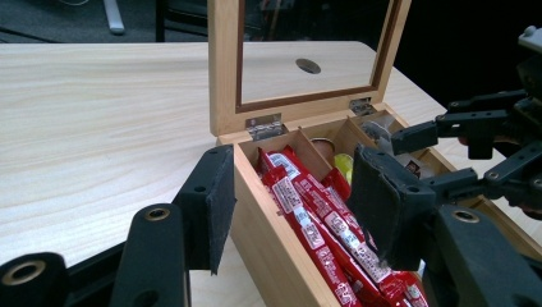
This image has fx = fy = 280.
(1) How far back from the lens is the sachets located at (320, 224)?
A) 32.4 centimetres
B) 20.2 centimetres
C) 52.1 centimetres
D) 83.7 centimetres
Solution: B
(2) How far does the spot at pixel (127, 24) sit from the sachets located at (320, 224)?
A) 276.6 centimetres
B) 176.8 centimetres
C) 113.0 centimetres
D) 432.7 centimetres
Solution: B
(3) From this vantage point, how far off is the spot at pixel (116, 77)?
A) 69.8 centimetres
B) 34.1 centimetres
Solution: B
(4) Length of the straight line joining the spot at pixel (173, 47) and the spot at pixel (302, 85)?
A) 14.5 centimetres
B) 25.5 centimetres
Solution: B
(5) What's the distance to the spot at pixel (529, 115) from the camera position?
A) 20.5 centimetres
B) 33.8 centimetres
Solution: A
(6) Can you tell how far the spot at pixel (332, 128) is from the camera?
A) 29.4 centimetres
B) 19.3 centimetres
C) 12.7 centimetres
D) 8.3 centimetres
Solution: A
(7) Give me the depth of the spot at pixel (302, 85).
A) 26.8 centimetres
B) 12.9 centimetres
C) 6.2 centimetres
D) 3.0 centimetres
Solution: A
